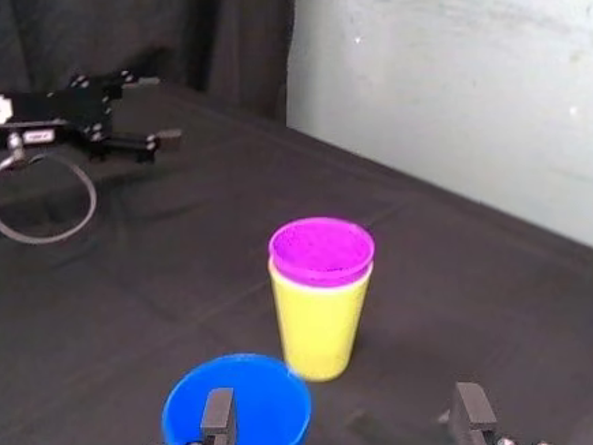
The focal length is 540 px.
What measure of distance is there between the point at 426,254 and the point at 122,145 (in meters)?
0.281

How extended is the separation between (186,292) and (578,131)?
58.5cm

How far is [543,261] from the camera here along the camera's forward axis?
1.573ft

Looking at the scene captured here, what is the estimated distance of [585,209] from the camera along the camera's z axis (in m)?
0.751

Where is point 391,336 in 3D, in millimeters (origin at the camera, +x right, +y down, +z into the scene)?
(71, 84, 394)

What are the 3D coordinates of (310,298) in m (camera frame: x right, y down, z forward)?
(0.008, 0.044, 0.311)

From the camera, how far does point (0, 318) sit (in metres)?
0.407

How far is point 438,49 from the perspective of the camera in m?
0.849

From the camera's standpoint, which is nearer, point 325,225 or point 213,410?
point 213,410

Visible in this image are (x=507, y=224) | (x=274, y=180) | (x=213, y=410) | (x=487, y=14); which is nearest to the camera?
(x=213, y=410)

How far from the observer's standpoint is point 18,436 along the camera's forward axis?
1.036 feet

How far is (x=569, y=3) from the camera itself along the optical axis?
683 millimetres

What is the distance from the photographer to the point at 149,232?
0.515 m

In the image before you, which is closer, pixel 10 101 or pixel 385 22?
pixel 10 101

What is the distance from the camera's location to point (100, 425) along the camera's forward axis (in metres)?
0.324

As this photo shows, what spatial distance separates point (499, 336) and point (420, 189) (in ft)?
0.789

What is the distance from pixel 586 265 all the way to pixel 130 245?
1.366ft

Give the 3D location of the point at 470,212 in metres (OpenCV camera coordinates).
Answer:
(0.182, -0.011, 0.555)

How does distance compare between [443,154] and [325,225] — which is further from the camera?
[443,154]

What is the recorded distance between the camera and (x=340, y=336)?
335 mm

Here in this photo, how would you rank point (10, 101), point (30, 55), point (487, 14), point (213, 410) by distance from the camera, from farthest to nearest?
point (30, 55)
point (487, 14)
point (10, 101)
point (213, 410)

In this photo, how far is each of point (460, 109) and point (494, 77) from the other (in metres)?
0.077

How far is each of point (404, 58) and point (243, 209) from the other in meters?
0.495
